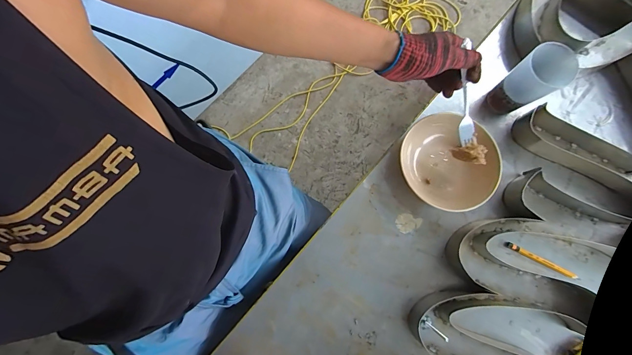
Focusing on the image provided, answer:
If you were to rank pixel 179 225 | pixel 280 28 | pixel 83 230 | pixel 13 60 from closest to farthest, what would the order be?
1. pixel 13 60
2. pixel 83 230
3. pixel 179 225
4. pixel 280 28

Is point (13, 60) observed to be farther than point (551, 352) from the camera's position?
No

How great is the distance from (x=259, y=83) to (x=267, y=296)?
108.4cm

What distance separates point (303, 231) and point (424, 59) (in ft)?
1.131

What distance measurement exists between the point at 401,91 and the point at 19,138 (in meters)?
1.409

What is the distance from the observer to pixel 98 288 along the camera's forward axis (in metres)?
0.277

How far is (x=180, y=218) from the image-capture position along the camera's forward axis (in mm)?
281

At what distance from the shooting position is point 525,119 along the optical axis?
0.559 m

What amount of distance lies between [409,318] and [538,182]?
1.073 ft

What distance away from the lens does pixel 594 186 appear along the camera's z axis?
0.574 m

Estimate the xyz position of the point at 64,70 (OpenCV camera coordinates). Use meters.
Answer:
(-0.140, -0.059, 0.172)

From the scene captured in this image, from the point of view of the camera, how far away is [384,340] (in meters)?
0.521

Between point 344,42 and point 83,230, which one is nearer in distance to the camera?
point 83,230

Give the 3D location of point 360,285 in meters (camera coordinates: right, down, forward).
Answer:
(0.077, 0.186, 0.534)

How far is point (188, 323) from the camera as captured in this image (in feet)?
1.583

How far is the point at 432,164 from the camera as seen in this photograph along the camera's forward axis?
56.8 centimetres

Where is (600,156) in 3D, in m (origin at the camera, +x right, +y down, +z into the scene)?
(0.529, -0.039, 0.574)

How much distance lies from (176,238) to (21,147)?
0.462ft

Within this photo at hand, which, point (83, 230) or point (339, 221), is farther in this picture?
point (339, 221)

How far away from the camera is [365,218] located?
55.5cm

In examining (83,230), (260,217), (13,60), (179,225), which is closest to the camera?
(13,60)

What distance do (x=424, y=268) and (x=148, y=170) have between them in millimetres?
470

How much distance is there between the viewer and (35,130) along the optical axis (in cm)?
17.2
